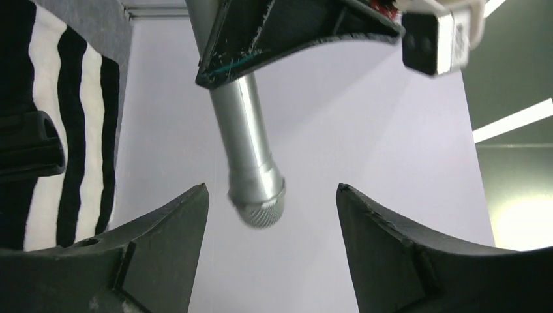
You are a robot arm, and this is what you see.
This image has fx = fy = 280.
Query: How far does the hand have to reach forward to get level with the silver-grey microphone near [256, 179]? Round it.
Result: 4 centimetres.
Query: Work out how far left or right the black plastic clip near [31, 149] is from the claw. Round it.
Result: 14 centimetres to the left.
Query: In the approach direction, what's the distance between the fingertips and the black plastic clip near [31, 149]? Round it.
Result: 3 centimetres.
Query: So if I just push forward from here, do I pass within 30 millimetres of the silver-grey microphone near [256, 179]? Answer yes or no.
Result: No.
